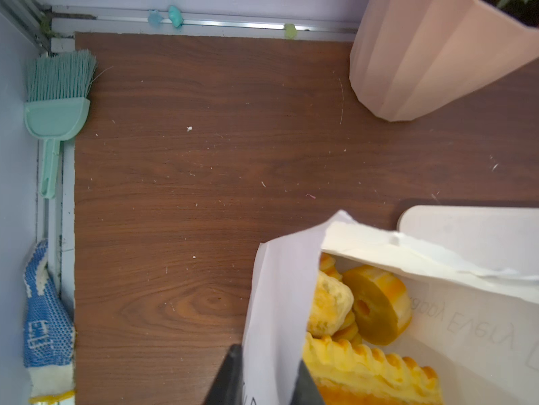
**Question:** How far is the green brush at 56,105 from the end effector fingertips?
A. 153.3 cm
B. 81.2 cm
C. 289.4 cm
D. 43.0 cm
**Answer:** D

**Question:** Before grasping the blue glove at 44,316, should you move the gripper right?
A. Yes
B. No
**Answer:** B

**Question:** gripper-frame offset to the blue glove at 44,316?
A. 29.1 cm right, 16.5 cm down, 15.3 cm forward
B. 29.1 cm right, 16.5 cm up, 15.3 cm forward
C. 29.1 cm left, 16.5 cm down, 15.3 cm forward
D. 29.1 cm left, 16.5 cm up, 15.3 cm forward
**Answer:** C

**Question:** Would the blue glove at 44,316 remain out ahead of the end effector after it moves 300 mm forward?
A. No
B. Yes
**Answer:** A

